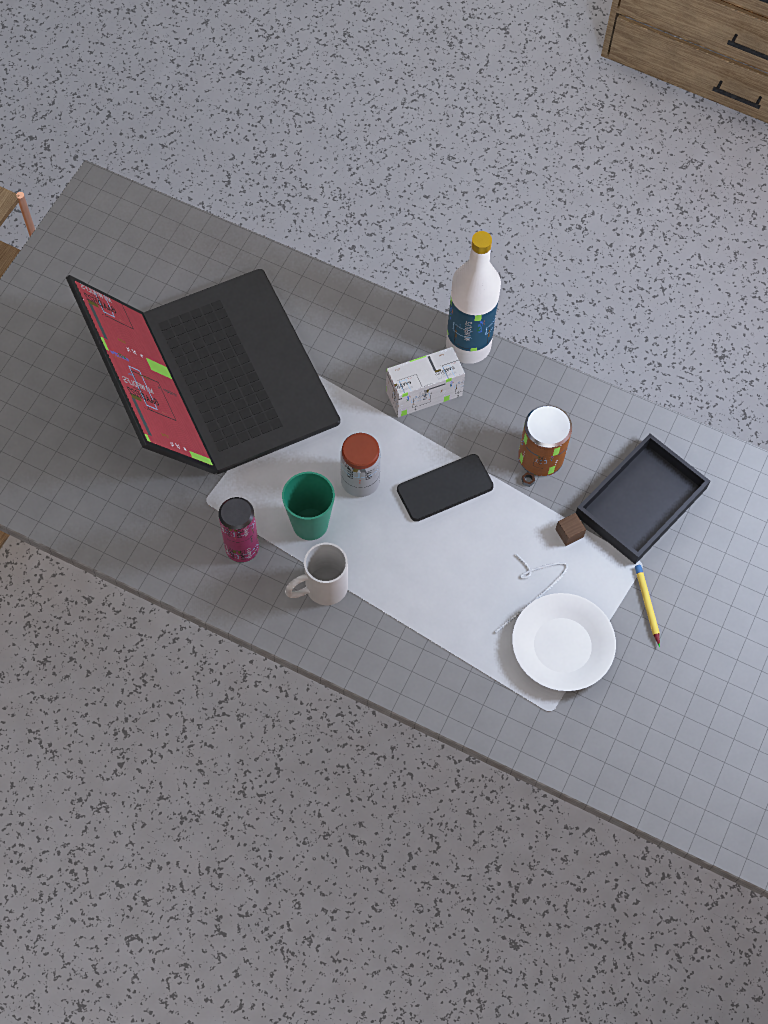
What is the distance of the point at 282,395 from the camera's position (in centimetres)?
247.7

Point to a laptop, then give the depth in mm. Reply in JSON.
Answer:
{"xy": [210, 372], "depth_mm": 2492}

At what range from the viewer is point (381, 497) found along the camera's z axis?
2.417 m

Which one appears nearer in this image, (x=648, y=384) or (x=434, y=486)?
(x=434, y=486)

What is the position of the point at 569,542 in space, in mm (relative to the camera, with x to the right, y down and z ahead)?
(290, 48, 2379)

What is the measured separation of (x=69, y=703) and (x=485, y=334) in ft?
4.313

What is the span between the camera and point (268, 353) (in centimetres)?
251.0

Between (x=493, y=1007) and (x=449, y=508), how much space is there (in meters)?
1.123

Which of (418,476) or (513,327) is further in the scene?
(513,327)

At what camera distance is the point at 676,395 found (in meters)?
3.540

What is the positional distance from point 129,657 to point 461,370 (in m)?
1.185

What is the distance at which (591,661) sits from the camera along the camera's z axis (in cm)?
230.0

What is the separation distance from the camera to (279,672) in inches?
127.62

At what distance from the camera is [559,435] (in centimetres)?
234.6

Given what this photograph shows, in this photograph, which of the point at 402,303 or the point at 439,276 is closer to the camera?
the point at 402,303

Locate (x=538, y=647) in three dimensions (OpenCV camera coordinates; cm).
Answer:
(23.5, 20.6, 231.1)

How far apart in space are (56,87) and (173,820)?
6.327 ft

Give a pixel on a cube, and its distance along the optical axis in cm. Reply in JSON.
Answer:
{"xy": [570, 529], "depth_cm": 236.3}

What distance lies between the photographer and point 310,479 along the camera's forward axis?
91.69 inches
